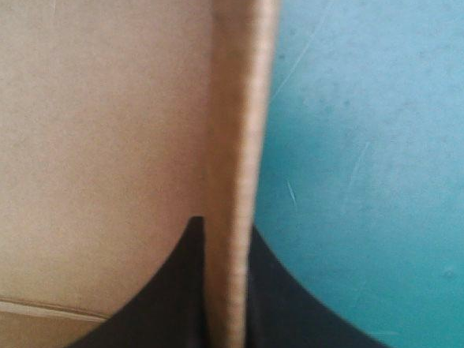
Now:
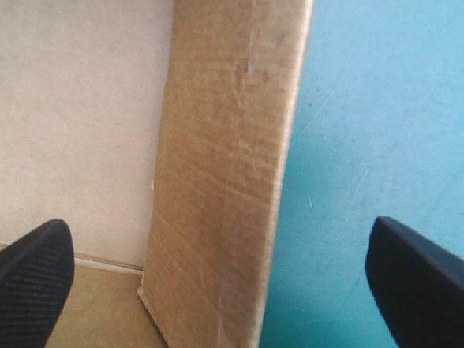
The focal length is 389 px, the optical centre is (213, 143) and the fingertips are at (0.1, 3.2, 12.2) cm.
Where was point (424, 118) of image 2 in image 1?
[448, 60]
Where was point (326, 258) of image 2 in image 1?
[317, 263]
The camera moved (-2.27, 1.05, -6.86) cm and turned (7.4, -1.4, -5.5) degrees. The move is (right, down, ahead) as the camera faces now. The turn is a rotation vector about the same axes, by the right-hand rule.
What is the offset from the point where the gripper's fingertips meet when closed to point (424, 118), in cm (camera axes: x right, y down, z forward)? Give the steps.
In image 1: (448, 60)
Lens distortion: small
Without the rotation = (448, 60) rotated by (-7.4, 1.4, 5.5) degrees = (462, 134)
Disparity in x = 462 - 424 = 38 px
Pixels from centre = 462 - 213 = 249 px
Depth = (focal length * move right - pixels from centre * move ahead) / disparity = (389 * (-2.27) - 249 * (-6.86)) / 38 = (-883.03 - (-1708.14)) / 38 = 825.11 / 38 = 21.7 cm
Right of the camera = (x - centre x) * depth / focal length = (424 - 213) * 21.7 / 389 = 11.8 cm
Down from the camera = (y - centre y) * depth / focal length = (118 - 143) * 21.7 / 389 = -1.4 cm
From the fingertips = (right, down, depth) - fingertips = (11.8, -1.4, 21.7) - (0.1, 3.2, 12.2) = (11.7, -4.6, 9.5) cm
Between the fingers? no
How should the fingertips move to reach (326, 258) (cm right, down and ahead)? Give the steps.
In image 1: (317, 263)
Lens distortion: small
Without the rotation = (317, 263) rotated by (-7.4, 1.4, 5.5) degrees = (318, 332)
Disparity in y = 332 - 258 = 74 px
Pixels from centre = 332 - 143 = 189 px
Depth = (focal length * move down - pixels from centre * move ahead) / disparity = (389 * 1.05 - 189 * (-6.86)) / 74 = (408.45 - (-1296.54)) / 74 = 1704.99 / 74 = 23.0 cm
Right of the camera = (x - centre x) * depth / focal length = (326 - 213) * 23.0 / 389 = 6.7 cm
Down from the camera = (y - centre y) * depth / focal length = (258 - 143) * 23.0 / 389 = 6.8 cm
From the fingertips = (right, down, depth) - fingertips = (6.7, 6.8, 23.0) - (0.1, 3.2, 12.2) = (6.6, 3.6, 10.8) cm
Between the fingers? no
